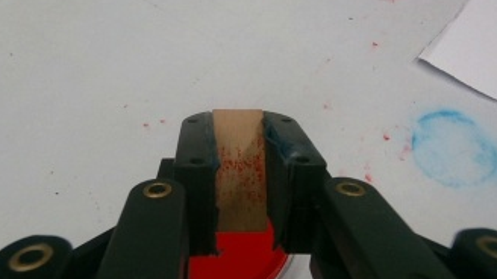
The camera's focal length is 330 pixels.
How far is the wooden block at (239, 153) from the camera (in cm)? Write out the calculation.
Actual size ≈ 4.0 cm
Edges: (237, 110), (243, 231)
Size in pixels = √((243 - 237)² + (231 - 110)²) = 121 px
Depth = focal length × actual size / size in pixels = 330 × 4.0 / 121 = 10.9 cm
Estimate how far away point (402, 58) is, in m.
0.219
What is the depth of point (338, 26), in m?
0.236
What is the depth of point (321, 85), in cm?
22.0
